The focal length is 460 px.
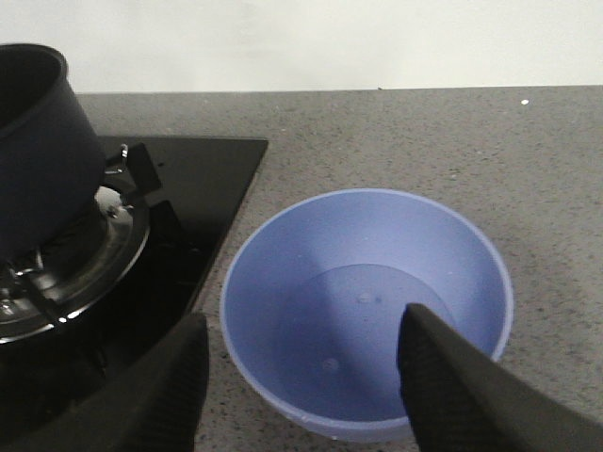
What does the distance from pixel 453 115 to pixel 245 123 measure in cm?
21.8

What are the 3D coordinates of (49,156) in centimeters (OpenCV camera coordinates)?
(-15.8, -3.7, 28.7)

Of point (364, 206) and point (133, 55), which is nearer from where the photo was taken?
point (364, 206)

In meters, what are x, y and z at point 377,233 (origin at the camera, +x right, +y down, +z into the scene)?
(0.048, 0.011, 0.308)

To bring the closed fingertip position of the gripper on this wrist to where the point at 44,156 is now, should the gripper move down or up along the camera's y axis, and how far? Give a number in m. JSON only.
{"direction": "up", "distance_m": 0.068}

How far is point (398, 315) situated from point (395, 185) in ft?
0.466

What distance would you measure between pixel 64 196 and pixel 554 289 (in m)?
0.329

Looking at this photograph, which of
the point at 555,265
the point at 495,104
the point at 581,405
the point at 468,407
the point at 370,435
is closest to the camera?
the point at 468,407

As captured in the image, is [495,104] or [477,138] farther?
[495,104]

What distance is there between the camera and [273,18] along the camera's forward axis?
1.611 feet

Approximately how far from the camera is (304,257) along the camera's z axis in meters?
0.311

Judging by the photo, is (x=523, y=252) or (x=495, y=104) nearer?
(x=523, y=252)

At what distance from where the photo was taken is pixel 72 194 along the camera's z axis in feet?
1.020

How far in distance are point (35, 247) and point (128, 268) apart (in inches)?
2.81

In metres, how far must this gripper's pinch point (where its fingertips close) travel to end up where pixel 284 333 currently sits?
0.181

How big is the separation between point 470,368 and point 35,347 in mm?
332

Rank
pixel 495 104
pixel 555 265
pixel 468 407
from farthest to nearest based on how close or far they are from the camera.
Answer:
1. pixel 495 104
2. pixel 555 265
3. pixel 468 407

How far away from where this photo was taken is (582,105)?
44.5cm

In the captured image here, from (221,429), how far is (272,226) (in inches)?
4.82

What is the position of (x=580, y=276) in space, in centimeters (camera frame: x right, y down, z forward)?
(18.5, 4.0, 31.2)

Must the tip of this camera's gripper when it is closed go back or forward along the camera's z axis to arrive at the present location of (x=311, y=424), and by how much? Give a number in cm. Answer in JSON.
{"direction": "forward", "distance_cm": 8.3}

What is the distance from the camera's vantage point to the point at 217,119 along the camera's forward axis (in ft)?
1.705

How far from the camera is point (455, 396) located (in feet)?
0.266

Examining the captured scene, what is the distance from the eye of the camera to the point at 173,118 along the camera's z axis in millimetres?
532

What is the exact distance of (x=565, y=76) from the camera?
1.547 ft

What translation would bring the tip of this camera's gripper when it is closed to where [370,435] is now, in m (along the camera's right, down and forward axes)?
(0.027, 0.061, 0.080)

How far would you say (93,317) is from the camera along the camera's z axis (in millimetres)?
336
